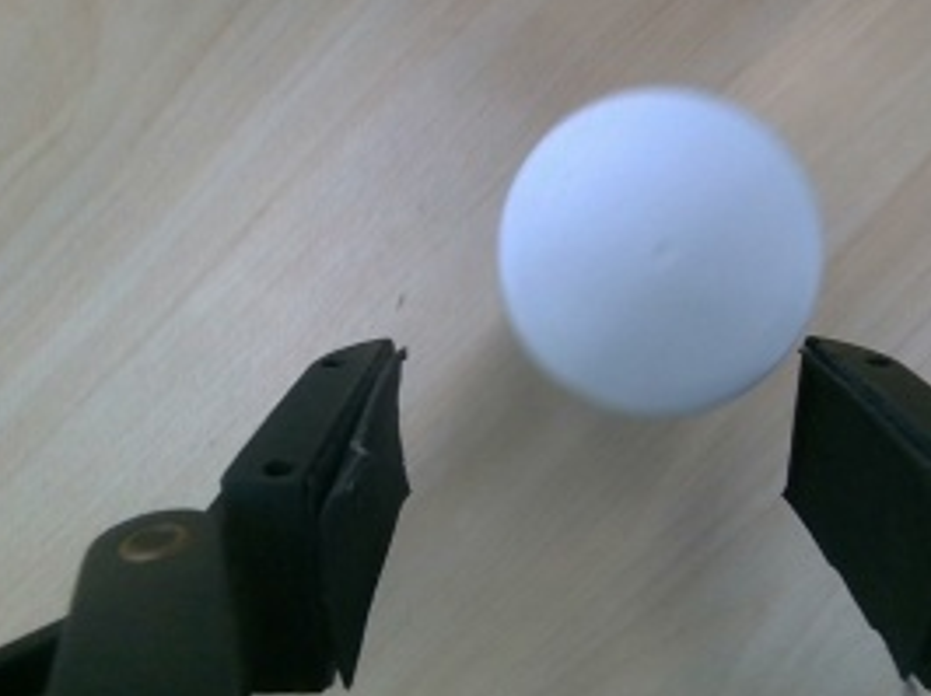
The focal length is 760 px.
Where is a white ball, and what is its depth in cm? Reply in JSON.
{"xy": [663, 250], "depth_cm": 9.3}
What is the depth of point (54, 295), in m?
0.14
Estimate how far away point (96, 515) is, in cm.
14.6
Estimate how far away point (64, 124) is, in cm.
14.3
